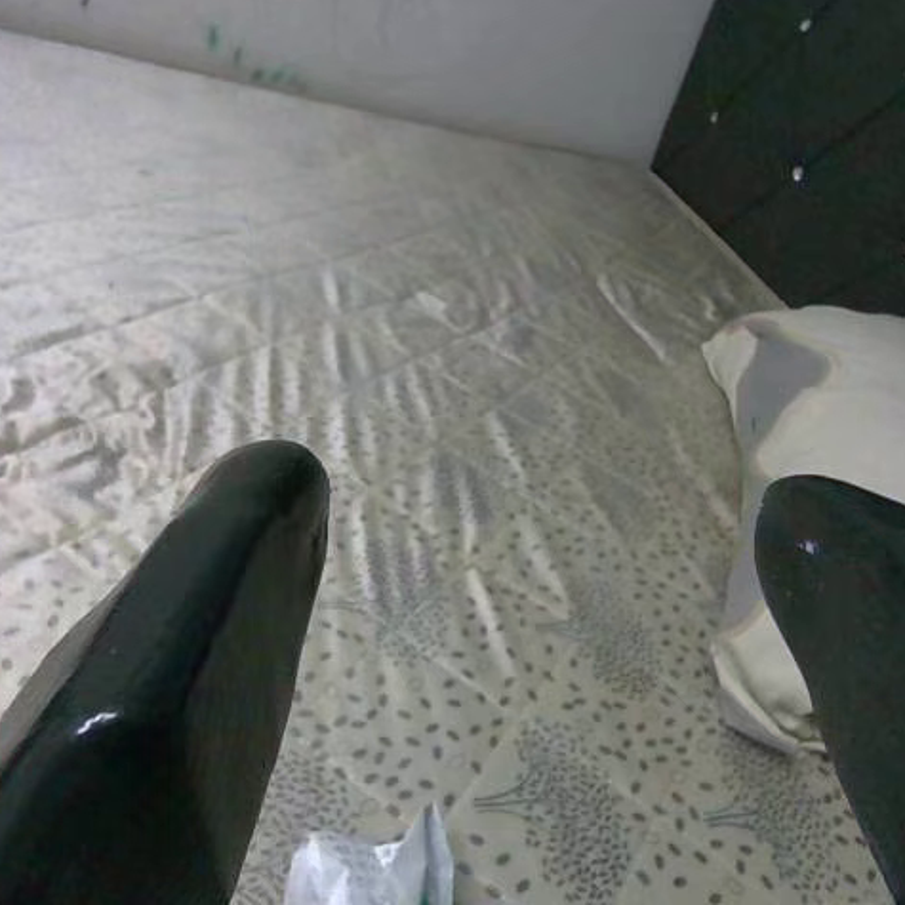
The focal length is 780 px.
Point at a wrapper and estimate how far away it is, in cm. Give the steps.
Location: (374, 871)
Opposite edges: (292, 854), (450, 854)
Span in pixels = 450 - 292 = 158 px
Actual span: about 7.6 cm
Distance = focal length * actual span / span in pixels = 780 * 7.6 / 158 = 37.5 cm
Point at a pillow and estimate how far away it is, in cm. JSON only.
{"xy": [890, 450], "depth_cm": 59.3}
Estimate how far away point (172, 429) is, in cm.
59.4
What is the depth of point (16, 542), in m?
0.481
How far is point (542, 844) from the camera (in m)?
0.425
